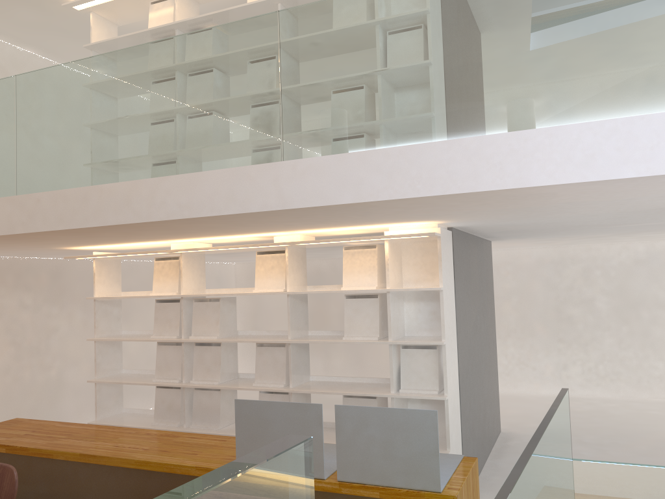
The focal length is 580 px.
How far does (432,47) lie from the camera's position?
2.49 meters

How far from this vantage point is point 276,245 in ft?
12.6

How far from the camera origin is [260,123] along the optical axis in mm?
2816

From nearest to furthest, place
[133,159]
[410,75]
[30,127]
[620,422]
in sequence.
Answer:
[410,75] < [133,159] < [30,127] < [620,422]

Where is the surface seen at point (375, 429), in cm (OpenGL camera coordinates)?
(19, -77, -247)

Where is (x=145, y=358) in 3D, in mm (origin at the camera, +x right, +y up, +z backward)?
(-2286, -1332, -7051)

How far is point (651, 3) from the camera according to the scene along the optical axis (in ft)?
7.10

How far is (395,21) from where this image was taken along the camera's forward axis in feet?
8.41

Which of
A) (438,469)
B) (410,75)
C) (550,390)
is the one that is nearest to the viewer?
(438,469)

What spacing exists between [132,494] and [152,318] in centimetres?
441

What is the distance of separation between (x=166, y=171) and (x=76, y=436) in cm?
174

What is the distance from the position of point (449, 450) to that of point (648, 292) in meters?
4.48

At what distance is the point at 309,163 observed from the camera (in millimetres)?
2582

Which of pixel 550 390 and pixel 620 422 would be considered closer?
pixel 620 422

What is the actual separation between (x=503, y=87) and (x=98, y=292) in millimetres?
3651

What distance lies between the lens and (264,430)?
2.68m

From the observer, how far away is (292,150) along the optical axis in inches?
108

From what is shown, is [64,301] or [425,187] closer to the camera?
[425,187]

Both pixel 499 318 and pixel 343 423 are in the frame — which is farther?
pixel 499 318

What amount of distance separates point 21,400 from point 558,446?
5.20 meters

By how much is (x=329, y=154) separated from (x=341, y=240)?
1051 millimetres

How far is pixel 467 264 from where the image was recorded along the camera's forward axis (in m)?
4.35

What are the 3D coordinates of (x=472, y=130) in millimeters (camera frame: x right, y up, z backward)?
(586, 496, -2410)
